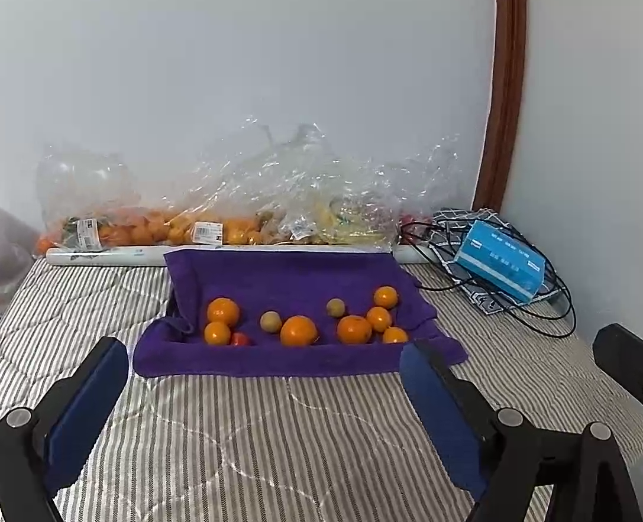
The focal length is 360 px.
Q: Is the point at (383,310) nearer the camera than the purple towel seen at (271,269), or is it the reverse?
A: The point at (383,310).
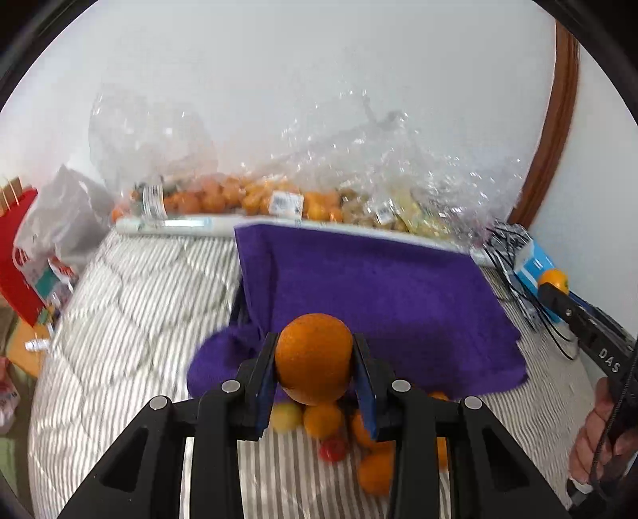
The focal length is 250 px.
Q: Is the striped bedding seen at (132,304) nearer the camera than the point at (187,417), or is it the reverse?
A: The point at (187,417).
